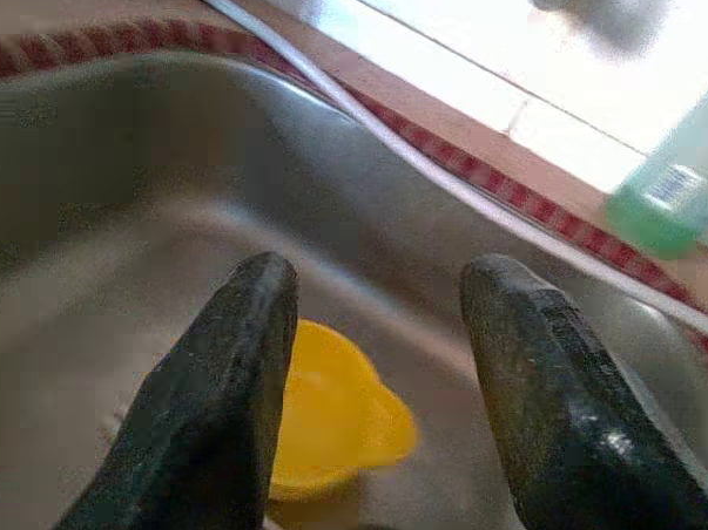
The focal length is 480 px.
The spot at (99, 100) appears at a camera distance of 0.286 metres.
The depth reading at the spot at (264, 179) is 0.377 metres.
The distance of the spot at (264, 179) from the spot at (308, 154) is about 0.047 metres.
